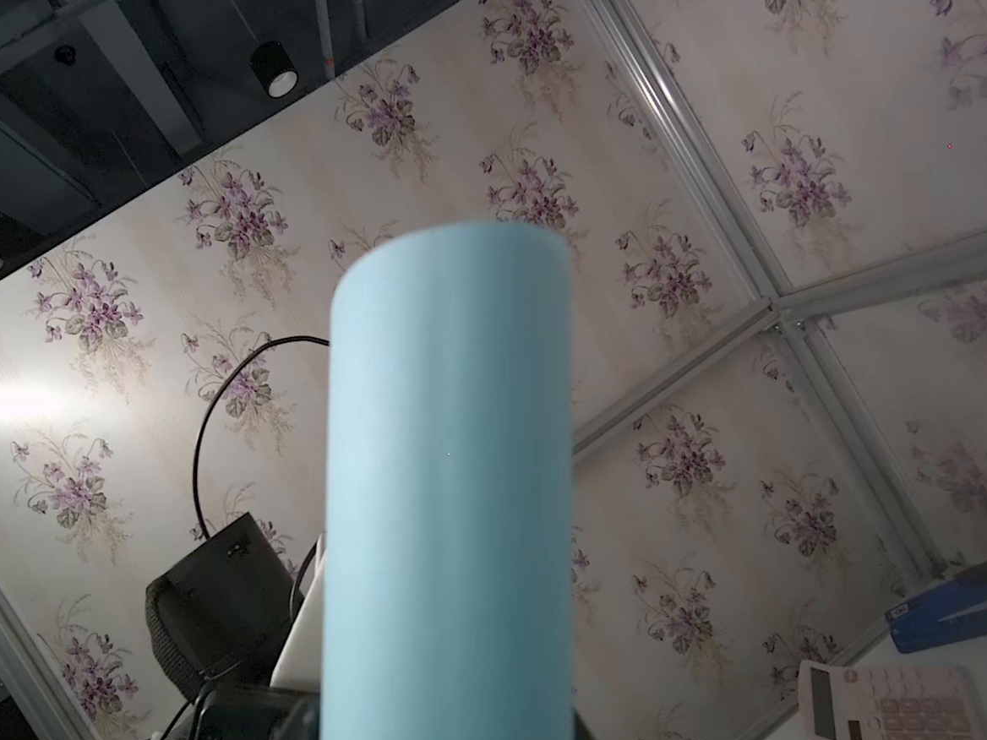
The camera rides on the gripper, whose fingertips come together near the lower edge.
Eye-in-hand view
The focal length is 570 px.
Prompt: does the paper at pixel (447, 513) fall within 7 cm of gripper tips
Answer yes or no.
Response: Yes.

